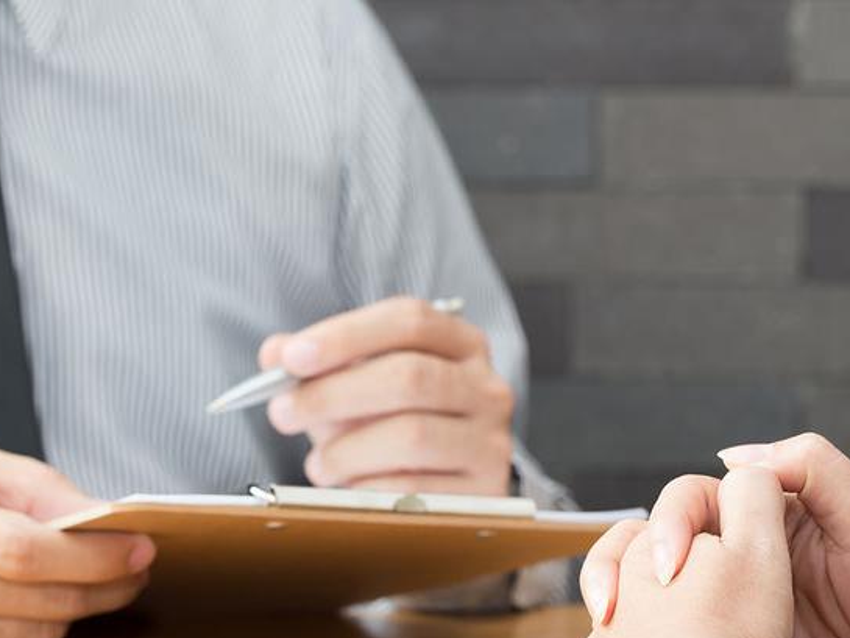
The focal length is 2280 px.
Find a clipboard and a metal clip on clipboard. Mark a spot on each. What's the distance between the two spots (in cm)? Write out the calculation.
Clipboard: at (334, 542), depth ≈ 85.5 cm
Metal clip on clipboard: at (392, 501), depth ≈ 83.9 cm
Offset across the image ≈ 2.7 cm
Depth offset = 85.5 − 83.9 = 1.6 cm
Straight-line distance = √(offset across the image² + depth offset²) = √(2.7² + 1.6²) = 3.1 cm
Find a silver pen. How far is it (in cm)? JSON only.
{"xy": [287, 379], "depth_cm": 103.3}
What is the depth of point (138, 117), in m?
1.295
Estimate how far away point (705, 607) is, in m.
0.725
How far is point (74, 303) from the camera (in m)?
1.254
